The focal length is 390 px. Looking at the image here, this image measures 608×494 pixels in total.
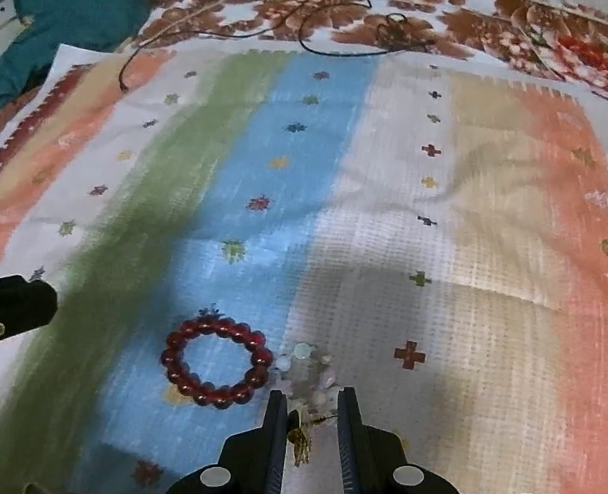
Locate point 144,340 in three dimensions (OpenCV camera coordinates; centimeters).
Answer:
(-11.7, 6.5, 26.2)

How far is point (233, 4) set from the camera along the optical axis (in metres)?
0.706

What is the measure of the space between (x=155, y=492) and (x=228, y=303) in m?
0.141

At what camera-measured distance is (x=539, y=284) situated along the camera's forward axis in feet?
0.850

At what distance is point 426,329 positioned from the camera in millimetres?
246

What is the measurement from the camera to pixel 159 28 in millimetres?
701

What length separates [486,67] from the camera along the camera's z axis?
1.669 feet

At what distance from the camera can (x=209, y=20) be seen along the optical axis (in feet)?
2.228

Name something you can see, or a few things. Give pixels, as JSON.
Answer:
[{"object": "small gold earring", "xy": [298, 443]}, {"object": "dark red bead bracelet", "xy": [216, 364]}, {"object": "pale crystal bracelet", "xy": [310, 374]}]

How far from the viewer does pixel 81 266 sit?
0.311 m

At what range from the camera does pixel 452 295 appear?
26.0 cm

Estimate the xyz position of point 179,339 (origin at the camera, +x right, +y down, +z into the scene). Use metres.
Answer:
(-0.089, 0.063, 0.259)

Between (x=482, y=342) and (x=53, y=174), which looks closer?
(x=482, y=342)

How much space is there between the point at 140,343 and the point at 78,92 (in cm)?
55.2

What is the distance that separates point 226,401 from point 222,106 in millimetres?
360

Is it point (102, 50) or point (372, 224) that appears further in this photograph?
point (102, 50)

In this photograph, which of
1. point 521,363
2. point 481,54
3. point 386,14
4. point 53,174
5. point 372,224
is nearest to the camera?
point 521,363

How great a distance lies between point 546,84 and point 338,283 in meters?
0.495
